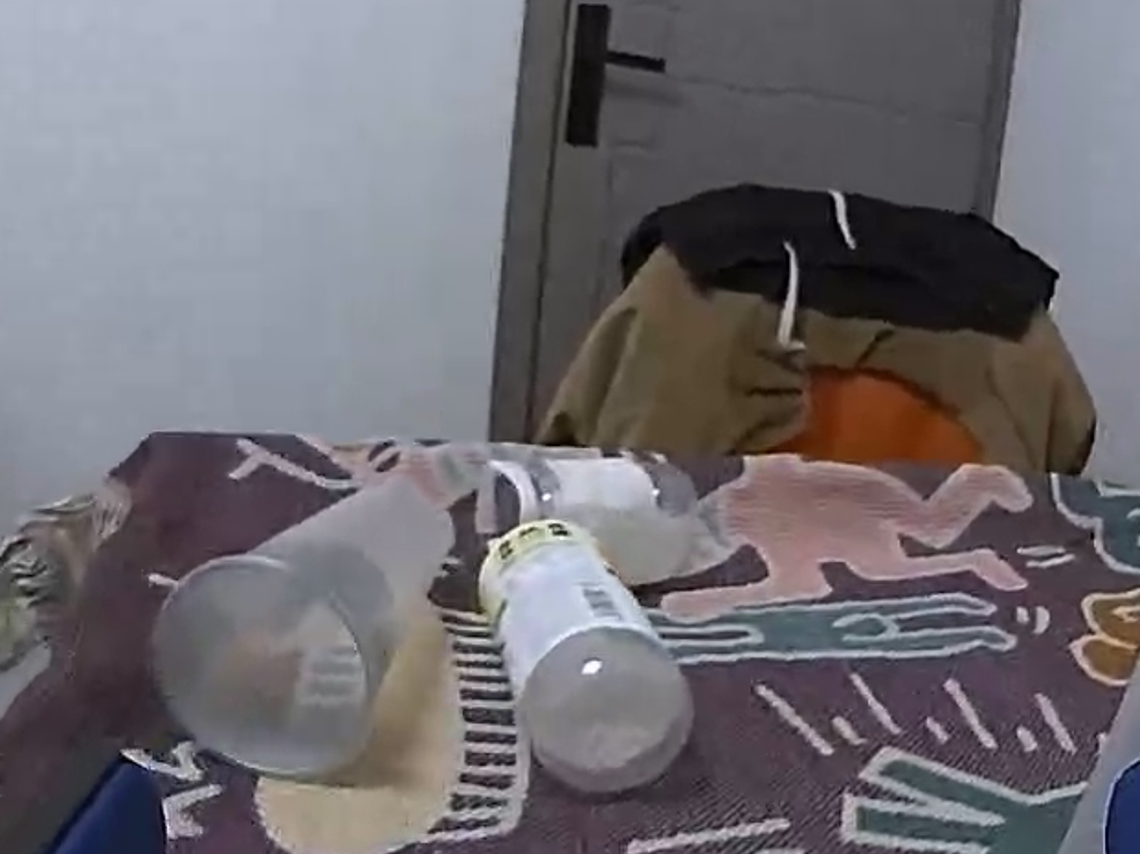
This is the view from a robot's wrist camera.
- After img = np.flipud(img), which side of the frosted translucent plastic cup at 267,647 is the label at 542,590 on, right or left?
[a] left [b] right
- b
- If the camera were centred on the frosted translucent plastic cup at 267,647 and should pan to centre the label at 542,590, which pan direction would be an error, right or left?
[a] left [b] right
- a
